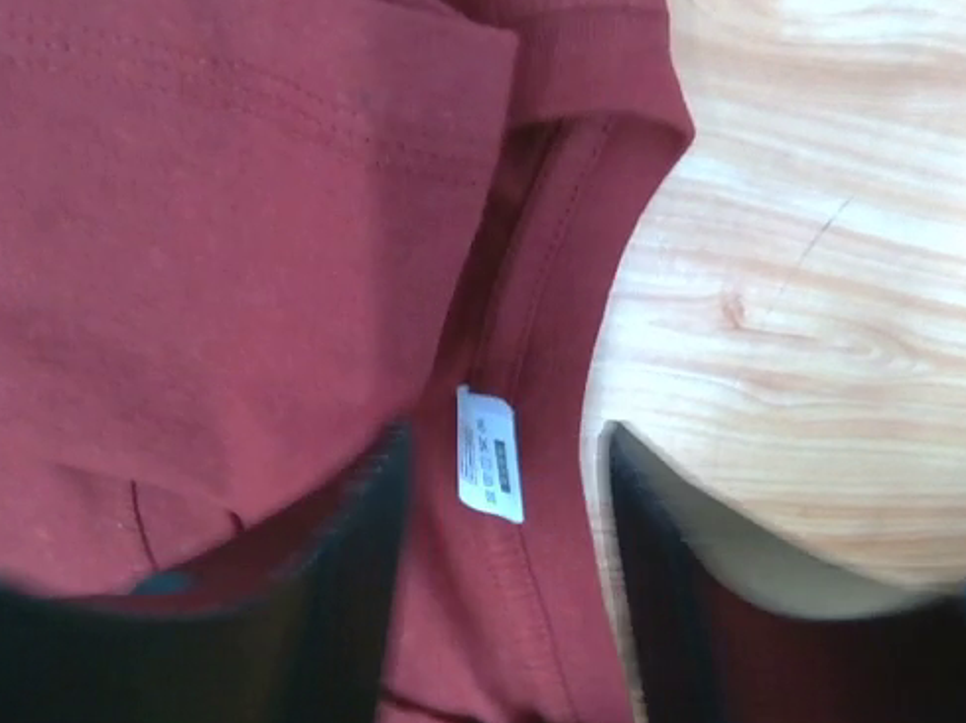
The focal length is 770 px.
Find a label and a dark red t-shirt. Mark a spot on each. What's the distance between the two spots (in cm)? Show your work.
Label: pixel (489, 489), depth ~ 16.3 cm
Dark red t-shirt: pixel (275, 156), depth ~ 13.3 cm
Gap in the image plane ~ 7.4 cm
Depth gap = 16.3 - 13.3 = 3.0 cm
Distance = sqrt(gap in the image plane**2 + depth gap**2) = sqrt(7.4**2 + 3.0**2) = 8.0 cm
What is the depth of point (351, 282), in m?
0.142
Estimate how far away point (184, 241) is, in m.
0.141
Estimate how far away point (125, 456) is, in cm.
15.7
